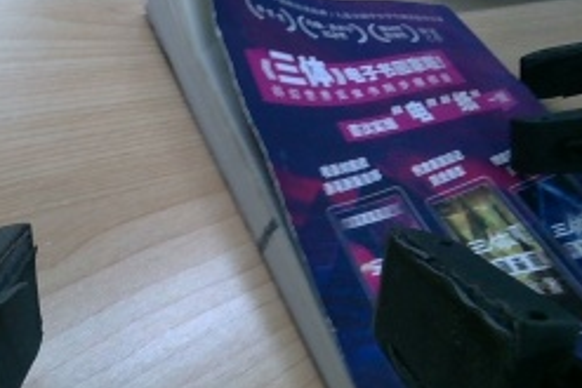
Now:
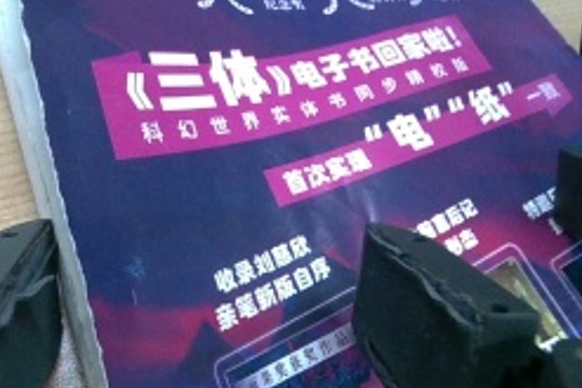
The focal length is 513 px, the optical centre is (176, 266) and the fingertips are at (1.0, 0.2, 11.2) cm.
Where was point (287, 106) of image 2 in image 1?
[345, 90]
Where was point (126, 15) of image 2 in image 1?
[254, 28]
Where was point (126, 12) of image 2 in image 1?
[254, 27]
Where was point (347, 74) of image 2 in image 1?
[377, 76]
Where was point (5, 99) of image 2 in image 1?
[174, 77]
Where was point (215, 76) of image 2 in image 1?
[303, 68]
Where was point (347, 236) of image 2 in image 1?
[388, 161]
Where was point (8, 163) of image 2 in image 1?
[180, 113]
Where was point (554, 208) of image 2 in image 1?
[510, 159]
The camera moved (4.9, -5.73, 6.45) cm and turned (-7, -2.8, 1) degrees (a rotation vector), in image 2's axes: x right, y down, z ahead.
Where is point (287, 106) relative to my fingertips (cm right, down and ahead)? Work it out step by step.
Match in image 1: (345, 90)
Lens distortion: small
Without the rotation = (345, 90) rotated by (7, 2.8, -1) degrees = (379, 9)
Parallax in y = 9 - 106 = -97 px
Pixels from centre = 9 - 266 = -257 px
Depth = (focal length * move down - pixels from centre * move ahead) / parallax = (513 * (-5.73) - (-257) * 6.45) / (-97) = (-2939.49 - (-1657.65)) / (-97) = -1281.84 / (-97) = 13.2 cm
Right of the camera = (x - centre x) * depth / focal length = (287 - 176) * 13.2 / 513 = 2.9 cm
Down from the camera = (y - centre y) * depth / focal length = (106 - 266) * 13.2 / 513 = -4.1 cm
From the fingertips = (right, down, depth) - fingertips = (2.9, -4.1, 13.2) - (1.0, 0.2, 11.2) = (1.9, -4.3, 2.0) cm
If I closed now, would that point be between the fingertips? no
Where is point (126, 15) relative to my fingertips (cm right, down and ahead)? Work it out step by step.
Match in image 1: (254, 28)
Lens distortion: small
Without the rotation = (254, 28) rotated by (7, 2.8, -1) degrees = (281, -57)
Parallax in x = 281 - 126 = 155 px
Pixels from centre = 281 - 176 = 105 px
Depth = (focal length * move right - pixels from centre * move ahead) / parallax = (513 * 4.9 - 105 * 6.45) / 155 = (2513.7 - 677.25) / 155 = 1836.45 / 155 = 11.8 cm
Right of the camera = (x - centre x) * depth / focal length = (126 - 176) * 11.8 / 513 = -1.2 cm
Down from the camera = (y - centre y) * depth / focal length = (15 - 266) * 11.8 / 513 = -5.8 cm
From the fingertips = (right, down, depth) - fingertips = (-1.2, -5.8, 11.8) - (1.0, 0.2, 11.2) = (-2.2, -6.0, 0.6) cm
If I closed now, would that point be between the fingertips? no
